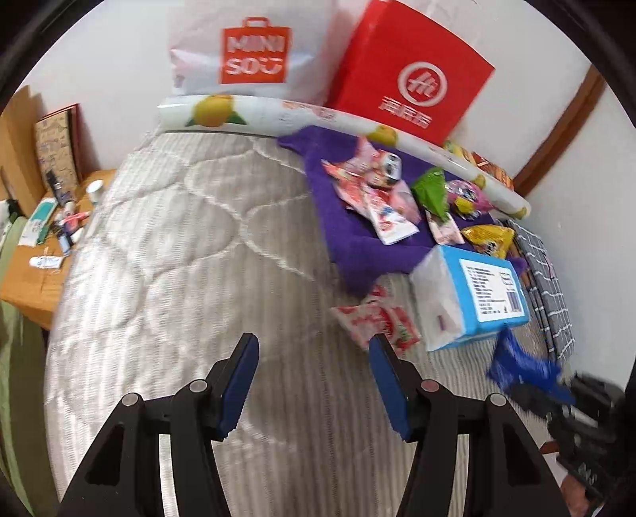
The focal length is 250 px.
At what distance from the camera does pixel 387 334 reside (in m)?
0.188

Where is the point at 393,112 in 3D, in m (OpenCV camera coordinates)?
(0.133, -0.276, 0.328)

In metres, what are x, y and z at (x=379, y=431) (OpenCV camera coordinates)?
(0.052, 0.124, 0.162)

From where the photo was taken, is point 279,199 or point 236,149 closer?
point 279,199

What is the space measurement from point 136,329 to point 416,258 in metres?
0.253

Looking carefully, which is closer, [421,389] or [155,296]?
[421,389]

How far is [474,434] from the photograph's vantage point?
0.192ft

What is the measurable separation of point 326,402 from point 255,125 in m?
0.332

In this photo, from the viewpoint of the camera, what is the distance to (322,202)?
8.36 inches

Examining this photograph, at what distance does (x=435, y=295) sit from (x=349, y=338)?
92 millimetres

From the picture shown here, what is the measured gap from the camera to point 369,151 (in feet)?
0.884

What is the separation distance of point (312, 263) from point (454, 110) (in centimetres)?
39.0

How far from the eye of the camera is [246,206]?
237mm

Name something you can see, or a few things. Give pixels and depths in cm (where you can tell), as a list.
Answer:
- white MINISO bag [250,47]
- rolled printed mat [301,115]: 27.8 cm
- wooden side table [39,250]
- purple towel [350,242]: 19.5 cm
- red paper bag [413,75]
- grey checked cloth [548,286]

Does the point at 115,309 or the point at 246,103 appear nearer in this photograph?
the point at 115,309

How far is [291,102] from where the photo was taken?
27.0 centimetres

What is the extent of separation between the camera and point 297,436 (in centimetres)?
14.6

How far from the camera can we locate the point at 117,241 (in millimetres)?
172
